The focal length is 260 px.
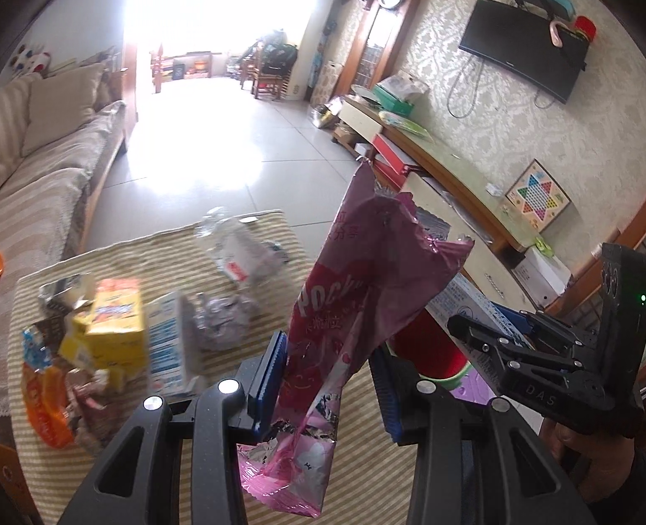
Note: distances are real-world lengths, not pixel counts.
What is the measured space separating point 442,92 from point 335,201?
1092 millimetres

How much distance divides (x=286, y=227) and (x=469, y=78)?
1.604m

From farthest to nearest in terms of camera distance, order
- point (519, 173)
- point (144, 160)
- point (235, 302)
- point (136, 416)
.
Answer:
1. point (144, 160)
2. point (519, 173)
3. point (235, 302)
4. point (136, 416)

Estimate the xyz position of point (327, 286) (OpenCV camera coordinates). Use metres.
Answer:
(0.002, 0.009, 0.097)

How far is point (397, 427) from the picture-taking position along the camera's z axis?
63 mm

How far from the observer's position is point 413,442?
0.060 m

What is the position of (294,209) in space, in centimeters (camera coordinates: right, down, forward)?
(-13.4, -24.8, 119.4)

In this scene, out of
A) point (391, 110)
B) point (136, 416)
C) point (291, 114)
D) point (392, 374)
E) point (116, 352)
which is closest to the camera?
point (136, 416)

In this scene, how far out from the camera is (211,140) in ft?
4.950

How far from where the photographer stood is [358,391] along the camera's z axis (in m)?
0.274

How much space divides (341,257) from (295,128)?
7.097 feet

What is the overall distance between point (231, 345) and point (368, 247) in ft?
0.717

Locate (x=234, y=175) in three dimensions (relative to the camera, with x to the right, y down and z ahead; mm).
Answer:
(-479, -475, 1282)

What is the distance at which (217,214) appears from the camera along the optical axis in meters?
0.277

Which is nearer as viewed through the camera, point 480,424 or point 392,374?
point 480,424

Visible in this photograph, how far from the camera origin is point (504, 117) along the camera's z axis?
39.79 inches

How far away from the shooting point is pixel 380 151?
140.2 cm

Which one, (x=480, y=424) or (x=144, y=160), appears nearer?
(x=480, y=424)

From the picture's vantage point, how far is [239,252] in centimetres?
26.7

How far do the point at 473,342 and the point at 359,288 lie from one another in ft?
0.369

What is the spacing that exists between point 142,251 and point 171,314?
168mm

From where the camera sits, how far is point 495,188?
102.8 cm

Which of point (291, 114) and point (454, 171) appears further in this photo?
point (291, 114)
